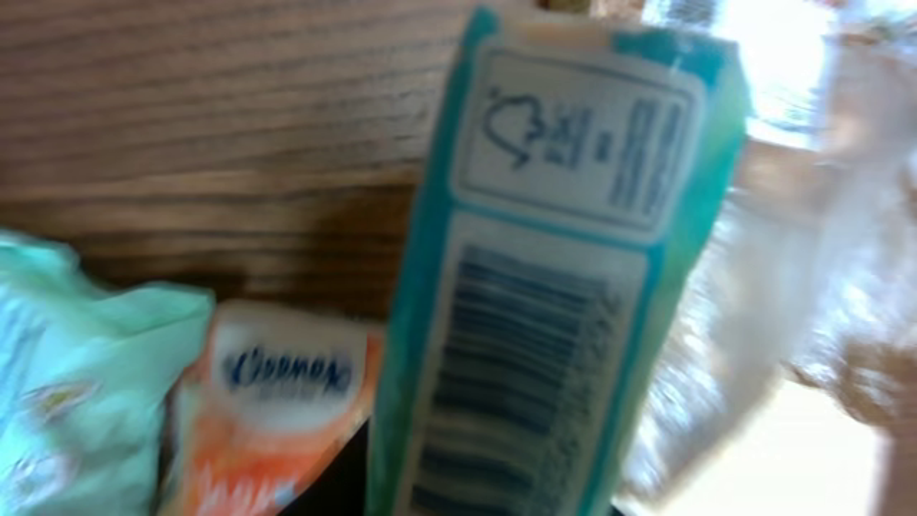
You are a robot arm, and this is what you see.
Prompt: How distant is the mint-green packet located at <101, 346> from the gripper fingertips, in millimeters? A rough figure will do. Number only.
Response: 74

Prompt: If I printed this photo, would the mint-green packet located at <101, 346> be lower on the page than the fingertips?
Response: no

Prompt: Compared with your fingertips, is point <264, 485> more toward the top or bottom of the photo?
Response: bottom

